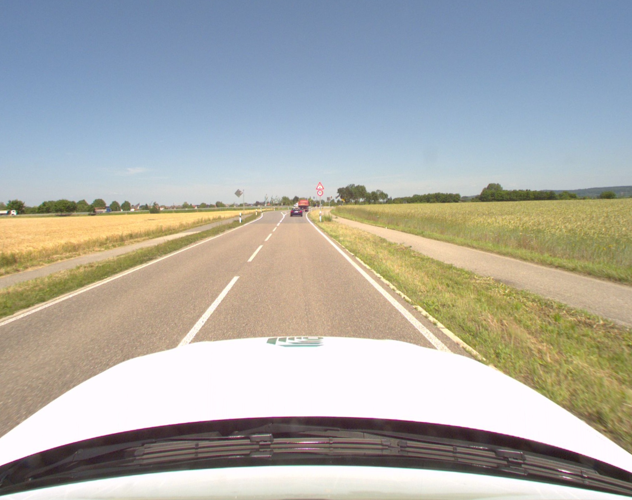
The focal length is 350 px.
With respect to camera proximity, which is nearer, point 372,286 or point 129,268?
point 372,286

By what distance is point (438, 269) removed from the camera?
9.51 m

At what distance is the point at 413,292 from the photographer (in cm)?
635

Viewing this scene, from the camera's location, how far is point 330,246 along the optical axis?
12.9m

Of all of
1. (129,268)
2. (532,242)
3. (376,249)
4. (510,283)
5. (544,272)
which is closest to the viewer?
(510,283)

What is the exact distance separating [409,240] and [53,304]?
49.7 ft

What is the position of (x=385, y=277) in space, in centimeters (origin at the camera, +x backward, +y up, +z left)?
(-757, -54, -143)

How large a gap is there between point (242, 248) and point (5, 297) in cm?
711

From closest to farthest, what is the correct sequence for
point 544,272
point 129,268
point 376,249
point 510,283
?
point 510,283
point 129,268
point 544,272
point 376,249

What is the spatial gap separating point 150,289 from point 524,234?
46.7 ft

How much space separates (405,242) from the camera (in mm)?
16844

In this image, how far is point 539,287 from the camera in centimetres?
803

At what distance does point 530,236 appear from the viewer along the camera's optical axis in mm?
14700

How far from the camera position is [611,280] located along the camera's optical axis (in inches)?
352

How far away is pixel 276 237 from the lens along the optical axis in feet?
55.8

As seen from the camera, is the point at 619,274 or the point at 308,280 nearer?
the point at 308,280

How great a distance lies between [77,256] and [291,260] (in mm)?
11925

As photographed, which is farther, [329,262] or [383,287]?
[329,262]

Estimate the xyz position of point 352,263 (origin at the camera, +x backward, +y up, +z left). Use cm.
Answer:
(-925, -31, -90)

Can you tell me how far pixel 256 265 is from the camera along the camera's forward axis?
29.1 ft

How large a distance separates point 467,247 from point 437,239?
3390 mm

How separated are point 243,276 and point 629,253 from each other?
11106 mm

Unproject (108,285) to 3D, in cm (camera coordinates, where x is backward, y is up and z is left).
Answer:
(-698, -70, 428)
